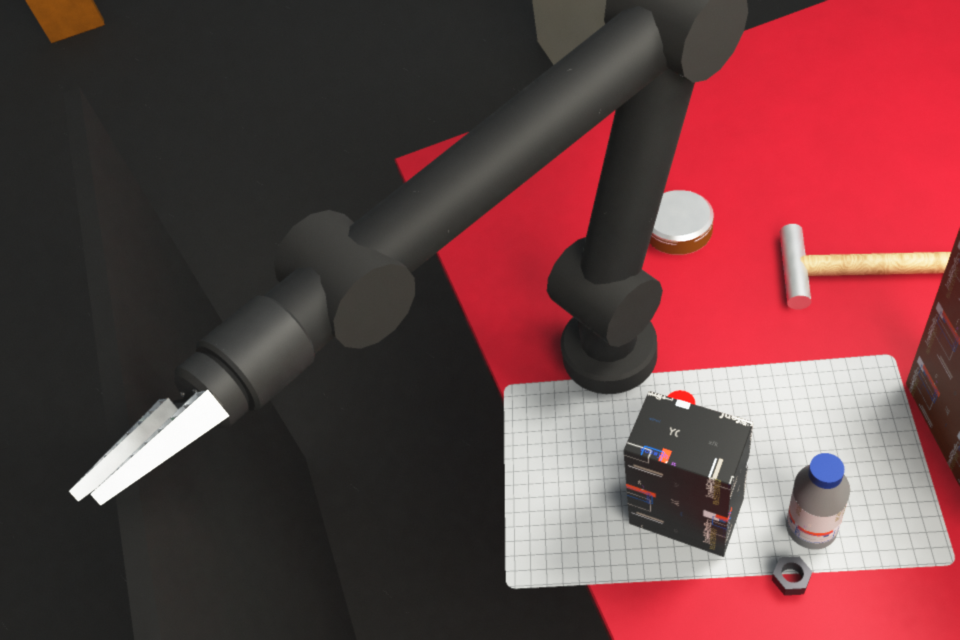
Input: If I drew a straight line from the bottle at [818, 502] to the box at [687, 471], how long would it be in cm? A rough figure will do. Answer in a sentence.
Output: I get 13 centimeters.
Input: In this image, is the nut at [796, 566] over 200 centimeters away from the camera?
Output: No
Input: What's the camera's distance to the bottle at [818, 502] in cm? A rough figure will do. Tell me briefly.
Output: Somewhere near 90 centimeters.
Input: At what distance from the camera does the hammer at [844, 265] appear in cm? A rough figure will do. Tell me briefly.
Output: Approximately 114 centimeters.
